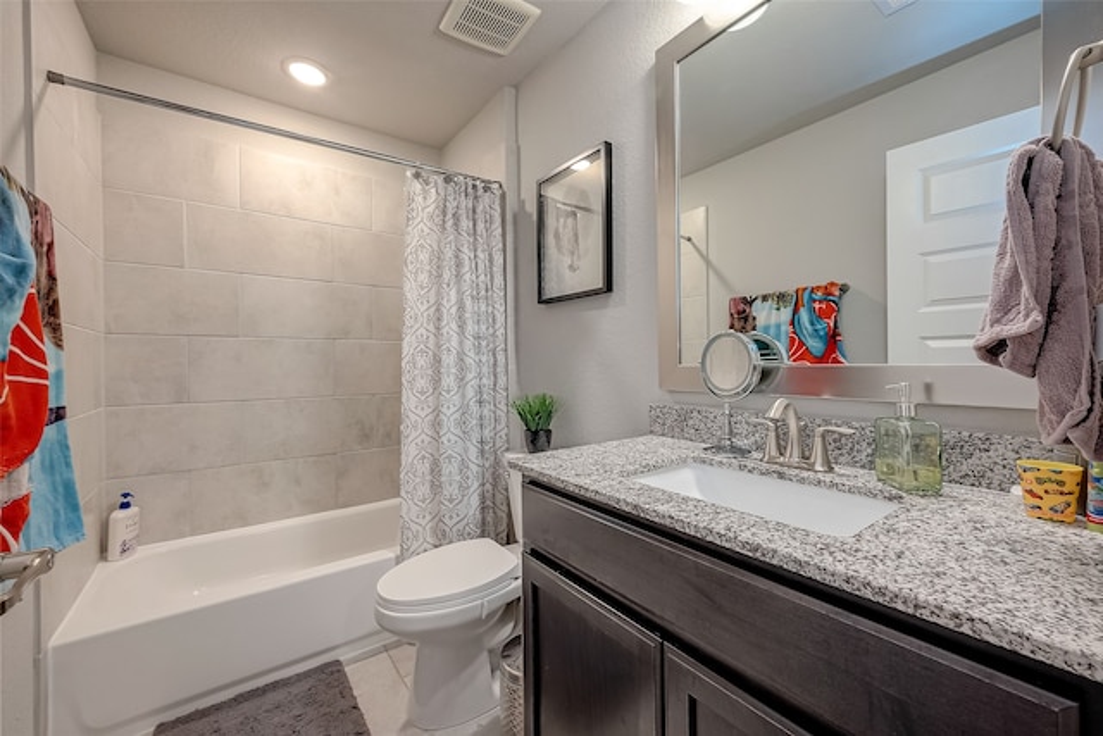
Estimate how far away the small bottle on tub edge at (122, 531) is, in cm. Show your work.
Endpoints: (125, 492), (121, 560)
Actual size: about 26.9 cm
Size in the image = sqrt((125 - 121)^2 + (560 - 492)^2) = 68 px
Focal length: about 450 px
Depth = focal length * actual size / size in the image = 450 * 26.9 / 68 = 178.0 cm
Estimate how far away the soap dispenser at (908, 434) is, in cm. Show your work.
Endpoints: (907, 383), (907, 493)
Actual size: about 19.7 cm
Size in the image = 493 - 383 = 110 px
Depth = focal length * actual size / size in the image = 450 * 19.7 / 110 = 80.6 cm
